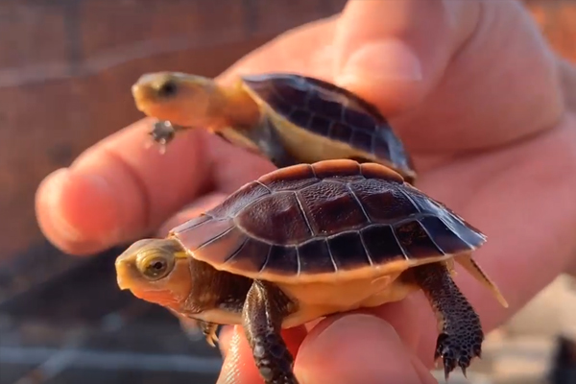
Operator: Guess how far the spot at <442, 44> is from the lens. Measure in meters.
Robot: roughly 0.187 m
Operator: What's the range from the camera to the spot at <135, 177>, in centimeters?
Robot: roughly 19.7 cm
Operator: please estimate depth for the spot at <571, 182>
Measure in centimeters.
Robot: roughly 20.5 cm
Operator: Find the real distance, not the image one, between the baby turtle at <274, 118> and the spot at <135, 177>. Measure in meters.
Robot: roughly 0.034 m
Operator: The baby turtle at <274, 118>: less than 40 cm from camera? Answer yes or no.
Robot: yes
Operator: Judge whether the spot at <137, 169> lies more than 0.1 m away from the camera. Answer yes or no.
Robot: yes
